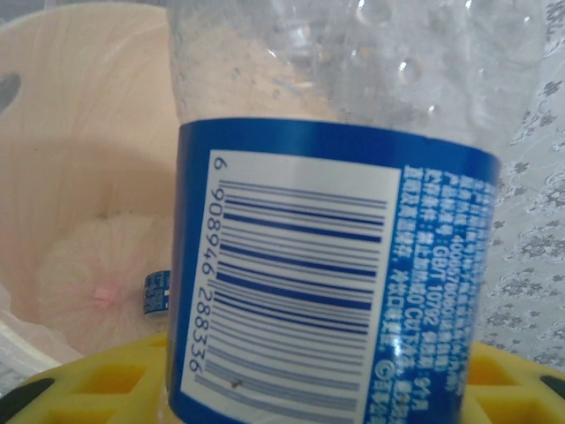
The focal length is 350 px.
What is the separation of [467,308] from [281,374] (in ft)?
0.09

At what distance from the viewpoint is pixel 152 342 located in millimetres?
78

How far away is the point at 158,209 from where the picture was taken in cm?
46.2

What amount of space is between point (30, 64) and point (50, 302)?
281mm

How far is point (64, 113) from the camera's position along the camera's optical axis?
264 mm

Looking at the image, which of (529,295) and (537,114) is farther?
(529,295)

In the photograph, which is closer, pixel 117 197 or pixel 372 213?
pixel 372 213

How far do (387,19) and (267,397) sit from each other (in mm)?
67

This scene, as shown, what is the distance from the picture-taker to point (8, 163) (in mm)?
242

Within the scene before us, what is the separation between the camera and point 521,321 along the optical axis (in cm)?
52.2

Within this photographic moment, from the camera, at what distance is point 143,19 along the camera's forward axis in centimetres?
24.2

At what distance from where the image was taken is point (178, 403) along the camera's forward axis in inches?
2.15

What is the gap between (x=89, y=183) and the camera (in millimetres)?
367

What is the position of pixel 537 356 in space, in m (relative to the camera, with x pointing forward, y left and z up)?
(0.563, -0.412, -0.237)

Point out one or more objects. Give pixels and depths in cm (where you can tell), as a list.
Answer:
- bin (79,159): 32.4 cm
- blue-labelled bottle (157,291)
- blue barcode label (335,265): 4.3 cm

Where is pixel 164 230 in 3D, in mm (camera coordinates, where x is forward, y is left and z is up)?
(477, 169, -24)

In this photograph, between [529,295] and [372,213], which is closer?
[372,213]

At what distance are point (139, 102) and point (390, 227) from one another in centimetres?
31.7
